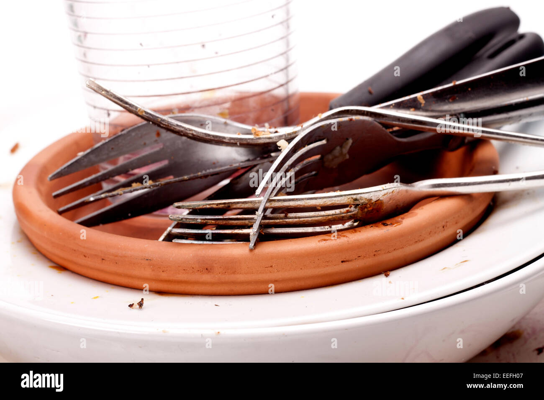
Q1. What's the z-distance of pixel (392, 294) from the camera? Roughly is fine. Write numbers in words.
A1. twenty-three centimetres

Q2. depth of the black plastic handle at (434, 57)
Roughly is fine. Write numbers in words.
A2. thirty centimetres

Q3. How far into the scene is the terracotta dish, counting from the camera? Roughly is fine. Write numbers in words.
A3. twenty-three centimetres

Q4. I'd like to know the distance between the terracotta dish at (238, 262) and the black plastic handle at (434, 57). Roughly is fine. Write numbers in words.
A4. twelve centimetres

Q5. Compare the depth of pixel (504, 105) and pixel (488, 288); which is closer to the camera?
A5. pixel (488, 288)

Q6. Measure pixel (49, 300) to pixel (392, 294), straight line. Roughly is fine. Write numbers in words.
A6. ten centimetres

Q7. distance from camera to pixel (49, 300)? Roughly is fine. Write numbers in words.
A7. twenty-four centimetres

